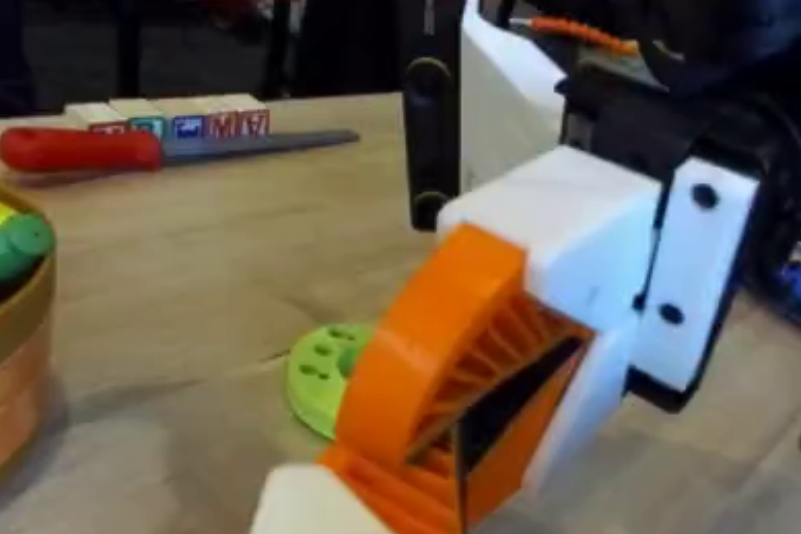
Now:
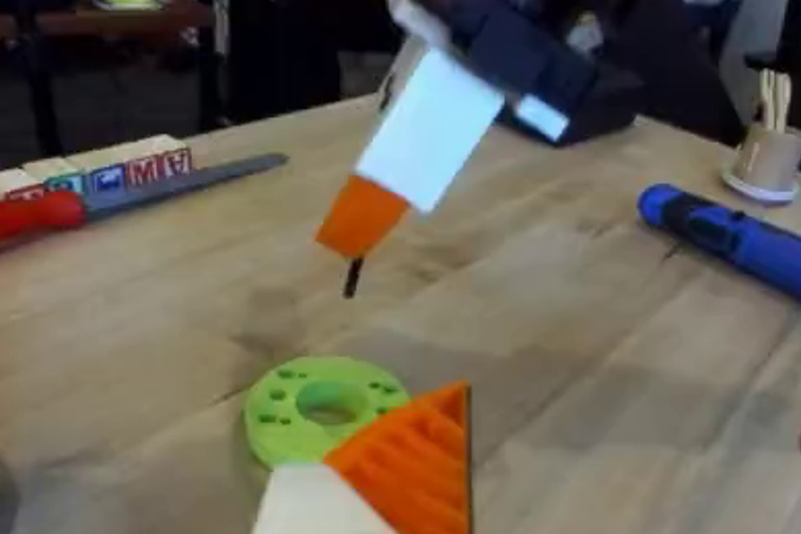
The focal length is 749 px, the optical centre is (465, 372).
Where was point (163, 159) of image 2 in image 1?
[242, 117]
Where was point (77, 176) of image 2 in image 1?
[159, 120]
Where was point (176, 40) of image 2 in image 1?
[250, 8]
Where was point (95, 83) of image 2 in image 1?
[165, 38]
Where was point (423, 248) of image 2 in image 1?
hidden
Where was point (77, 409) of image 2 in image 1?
[133, 343]
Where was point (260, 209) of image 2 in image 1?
[328, 181]
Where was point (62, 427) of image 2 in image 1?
[118, 358]
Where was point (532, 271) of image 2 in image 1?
hidden
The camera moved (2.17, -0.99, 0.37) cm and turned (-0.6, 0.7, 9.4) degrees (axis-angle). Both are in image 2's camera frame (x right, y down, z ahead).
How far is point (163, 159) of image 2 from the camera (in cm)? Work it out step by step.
Same point in image 1: (242, 117)
Lens distortion: small
With the camera's turn undone = (242, 117) rotated by (0.6, -0.7, -9.4) degrees = (192, 148)
Disparity in x = 192 - 163 = 29 px
Pixels from centre = 192 - 465 = -273 px
Depth = (focal length · move right - pixels from centre · move ahead) / disparity = (749 · 2.17 - (-273) · 0.37) / 29 = (1625.33 - (-101.01)) / 29 = 1726.34 / 29 = 59.5 cm
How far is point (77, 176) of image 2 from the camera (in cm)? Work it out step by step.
Same point in image 1: (159, 120)
Lens distortion: small
With the camera's turn undone = (159, 120) rotated by (0.6, -0.7, -9.4) degrees = (109, 165)
Disparity in x = 109 - 77 = 32 px
Pixels from centre = 109 - 465 = -356 px
Depth = (focal length · move right - pixels from centre · move ahead) / disparity = (749 · 2.17 - (-356) · 0.37) / 32 = (1625.33 - (-131.72)) / 32 = 1757.05 / 32 = 54.9 cm
